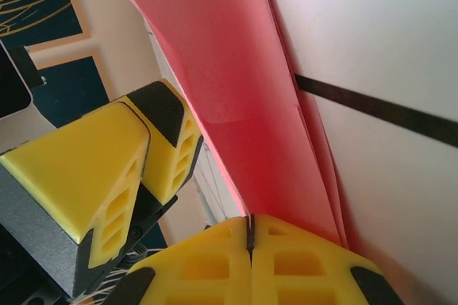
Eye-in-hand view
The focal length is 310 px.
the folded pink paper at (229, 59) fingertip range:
5.1 cm
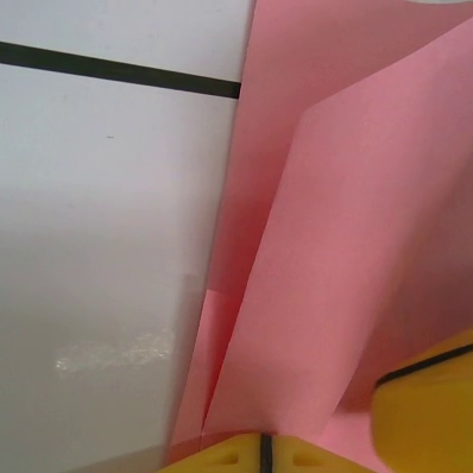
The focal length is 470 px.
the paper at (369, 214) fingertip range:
6.5 cm
